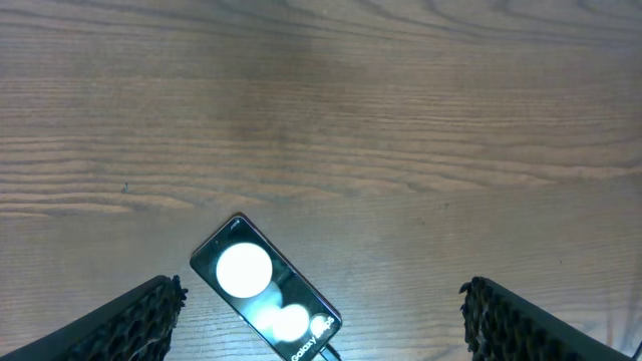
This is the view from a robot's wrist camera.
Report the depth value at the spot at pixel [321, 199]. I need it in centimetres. In this image, the depth of the spot at pixel [321, 199] is roughly 36.6 centimeters.
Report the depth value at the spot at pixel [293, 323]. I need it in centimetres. In this image, the depth of the spot at pixel [293, 323] is roughly 33.9 centimeters.
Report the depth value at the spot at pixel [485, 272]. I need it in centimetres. In this image, the depth of the spot at pixel [485, 272] is roughly 39.0 centimeters.
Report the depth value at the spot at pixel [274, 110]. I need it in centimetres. In this image, the depth of the spot at pixel [274, 110] is roughly 36.8 centimeters.
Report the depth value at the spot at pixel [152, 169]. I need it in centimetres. In this image, the depth of the spot at pixel [152, 169] is roughly 33.8 centimeters.
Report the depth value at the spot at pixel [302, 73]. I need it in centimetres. In this image, the depth of the spot at pixel [302, 73] is roughly 37.9 centimeters.
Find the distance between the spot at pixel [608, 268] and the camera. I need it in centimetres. The distance from the camera to the spot at pixel [608, 268] is 42.1 centimeters.
